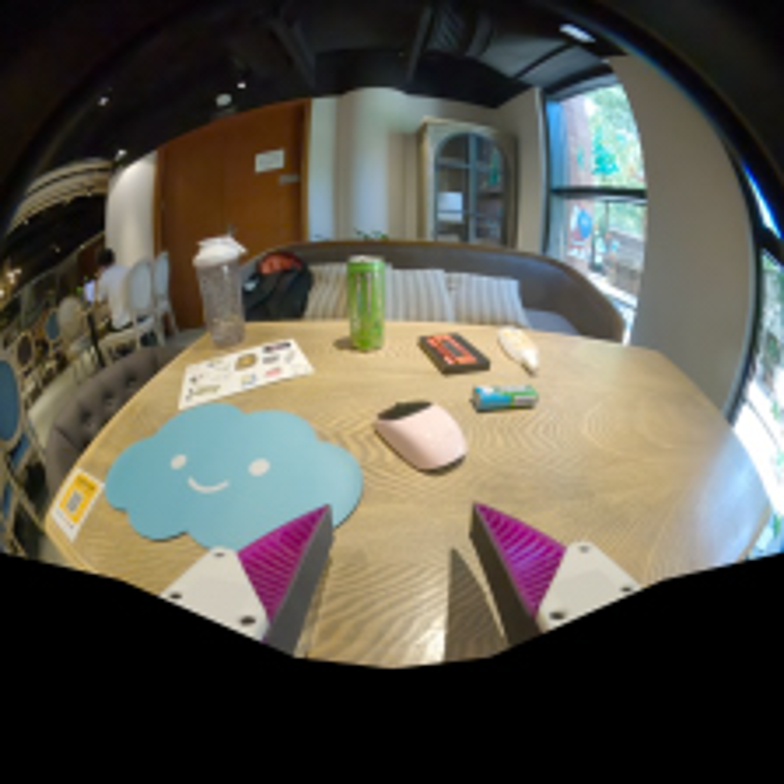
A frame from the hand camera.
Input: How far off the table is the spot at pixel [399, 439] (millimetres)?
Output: roughly 17mm
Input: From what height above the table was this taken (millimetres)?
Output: roughly 211mm
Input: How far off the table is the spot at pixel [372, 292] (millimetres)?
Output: roughly 100mm
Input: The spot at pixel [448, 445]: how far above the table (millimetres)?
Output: roughly 20mm
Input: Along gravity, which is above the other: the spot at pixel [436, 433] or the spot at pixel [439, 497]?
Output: the spot at pixel [436, 433]
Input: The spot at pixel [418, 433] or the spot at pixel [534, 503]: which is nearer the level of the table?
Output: the spot at pixel [534, 503]
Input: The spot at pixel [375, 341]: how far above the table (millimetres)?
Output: roughly 17mm
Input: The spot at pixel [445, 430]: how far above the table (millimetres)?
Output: roughly 26mm
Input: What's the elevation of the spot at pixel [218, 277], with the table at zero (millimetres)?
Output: roughly 142mm
